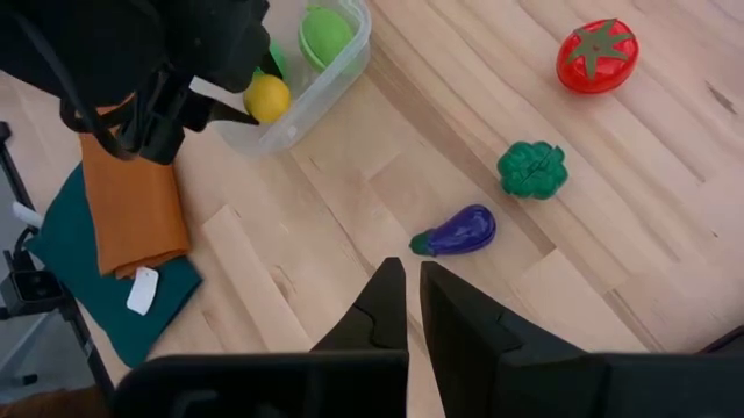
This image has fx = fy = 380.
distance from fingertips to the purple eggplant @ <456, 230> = 8.2 inches
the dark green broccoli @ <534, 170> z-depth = 10.8 inches
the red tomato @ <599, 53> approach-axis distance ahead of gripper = 8.1 inches
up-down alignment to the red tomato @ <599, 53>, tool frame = up: 2.7 inches
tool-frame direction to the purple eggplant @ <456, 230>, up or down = down
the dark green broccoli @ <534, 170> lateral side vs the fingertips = right
